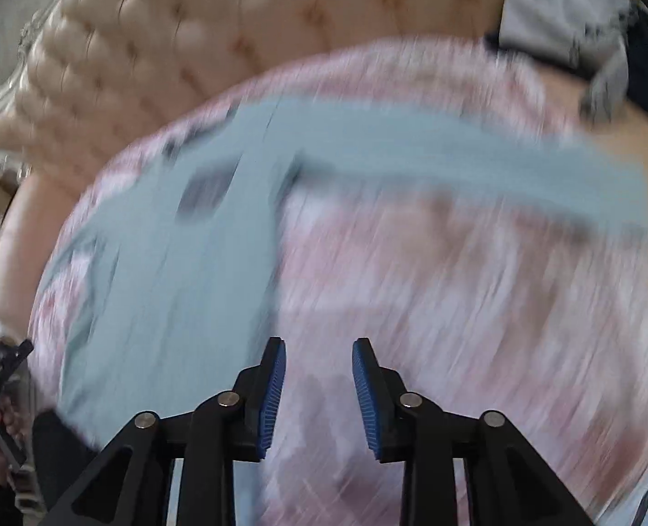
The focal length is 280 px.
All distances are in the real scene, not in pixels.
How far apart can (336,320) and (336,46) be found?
47.9cm

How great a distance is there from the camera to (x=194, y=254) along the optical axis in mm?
219

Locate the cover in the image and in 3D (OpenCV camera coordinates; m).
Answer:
[481,300], at (0.085, 0.020, 0.136)

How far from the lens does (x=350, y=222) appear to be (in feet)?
0.602

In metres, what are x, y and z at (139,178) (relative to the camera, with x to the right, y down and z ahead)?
(-0.304, -0.141, 0.383)

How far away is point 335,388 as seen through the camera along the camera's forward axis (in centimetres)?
13.9

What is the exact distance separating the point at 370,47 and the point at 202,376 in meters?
0.461

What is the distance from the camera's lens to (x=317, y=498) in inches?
4.50

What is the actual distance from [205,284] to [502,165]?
0.239 metres

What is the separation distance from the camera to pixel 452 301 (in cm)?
14.1

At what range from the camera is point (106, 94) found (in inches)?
15.83

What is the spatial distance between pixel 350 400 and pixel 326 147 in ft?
0.636

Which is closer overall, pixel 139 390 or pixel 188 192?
pixel 139 390

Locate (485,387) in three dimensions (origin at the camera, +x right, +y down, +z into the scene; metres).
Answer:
(0.081, 0.061, 0.115)

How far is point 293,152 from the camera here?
23.7 centimetres

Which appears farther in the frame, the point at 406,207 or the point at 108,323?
the point at 108,323

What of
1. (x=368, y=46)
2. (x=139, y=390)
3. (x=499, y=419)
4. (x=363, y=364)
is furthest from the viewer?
(x=368, y=46)

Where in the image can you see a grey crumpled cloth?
(563, 24)

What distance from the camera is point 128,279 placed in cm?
25.8
